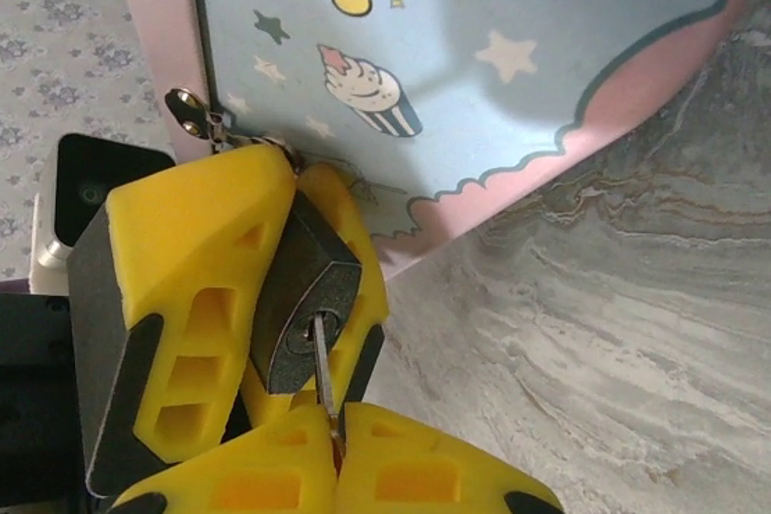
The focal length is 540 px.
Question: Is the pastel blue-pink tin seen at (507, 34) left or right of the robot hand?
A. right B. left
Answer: A. right

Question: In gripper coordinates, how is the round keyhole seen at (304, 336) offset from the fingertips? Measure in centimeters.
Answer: left by 0.5cm, up by 1.0cm and forward by 1.4cm

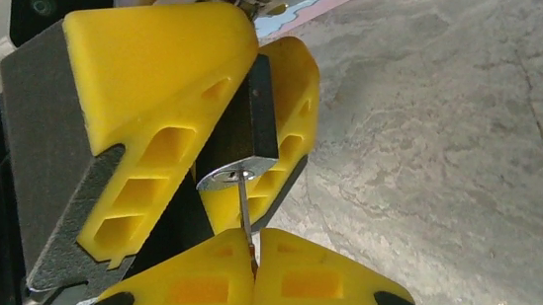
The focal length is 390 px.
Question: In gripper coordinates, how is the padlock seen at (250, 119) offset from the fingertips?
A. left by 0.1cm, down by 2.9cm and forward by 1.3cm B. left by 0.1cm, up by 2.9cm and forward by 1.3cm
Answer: B. left by 0.1cm, up by 2.9cm and forward by 1.3cm

